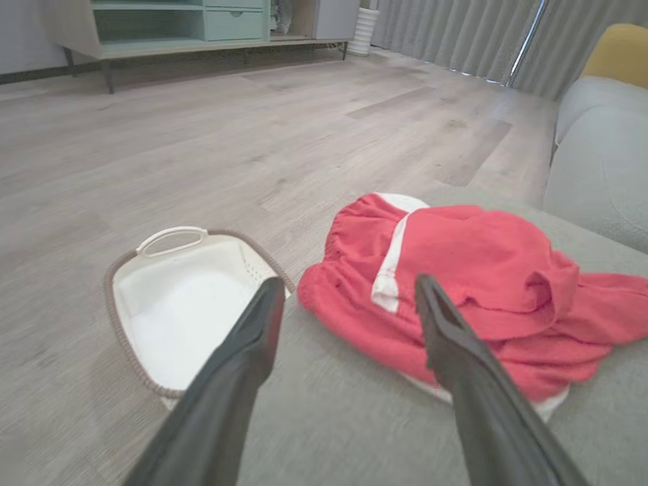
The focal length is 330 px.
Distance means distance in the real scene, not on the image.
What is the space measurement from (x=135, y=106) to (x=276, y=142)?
64.2cm

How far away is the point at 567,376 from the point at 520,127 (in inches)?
89.47

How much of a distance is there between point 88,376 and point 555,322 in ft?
2.206

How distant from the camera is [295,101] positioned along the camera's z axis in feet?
5.746

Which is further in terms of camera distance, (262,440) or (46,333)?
(46,333)

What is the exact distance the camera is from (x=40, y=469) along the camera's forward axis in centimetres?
44.7

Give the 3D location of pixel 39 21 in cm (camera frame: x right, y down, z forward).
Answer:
(-123.7, -96.3, 147.3)

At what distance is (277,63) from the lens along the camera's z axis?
7.811 ft

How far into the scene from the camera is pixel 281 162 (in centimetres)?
120.9

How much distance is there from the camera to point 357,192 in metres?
1.105

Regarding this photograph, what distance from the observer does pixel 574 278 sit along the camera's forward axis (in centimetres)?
20.3

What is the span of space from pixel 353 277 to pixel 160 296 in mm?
447

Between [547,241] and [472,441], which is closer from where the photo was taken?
[472,441]

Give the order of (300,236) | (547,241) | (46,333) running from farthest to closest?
(300,236) → (46,333) → (547,241)

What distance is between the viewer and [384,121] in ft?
5.594

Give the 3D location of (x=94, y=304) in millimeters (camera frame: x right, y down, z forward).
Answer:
(-451, 121, 666)

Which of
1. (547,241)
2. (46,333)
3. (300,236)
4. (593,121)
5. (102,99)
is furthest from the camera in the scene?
(102,99)

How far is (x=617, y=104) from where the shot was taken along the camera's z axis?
3.904ft

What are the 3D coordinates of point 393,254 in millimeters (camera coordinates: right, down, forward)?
(48, 8, 226)

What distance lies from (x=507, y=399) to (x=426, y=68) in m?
3.587

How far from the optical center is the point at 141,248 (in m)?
0.568

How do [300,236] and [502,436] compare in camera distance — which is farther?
[300,236]

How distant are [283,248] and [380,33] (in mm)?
3603
